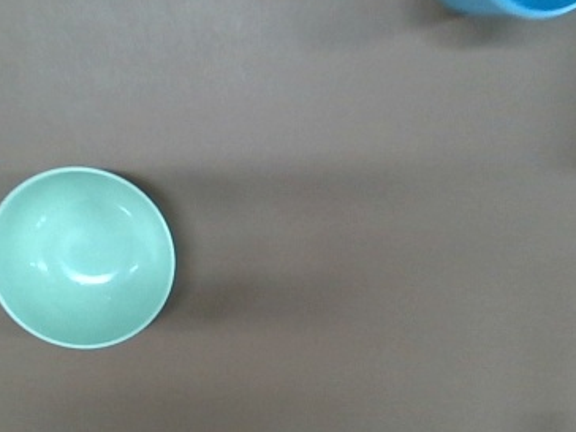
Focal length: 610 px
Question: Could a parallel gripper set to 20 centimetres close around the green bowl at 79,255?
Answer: yes

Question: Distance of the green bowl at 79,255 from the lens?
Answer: The camera is 0.481 metres from the green bowl at 79,255.

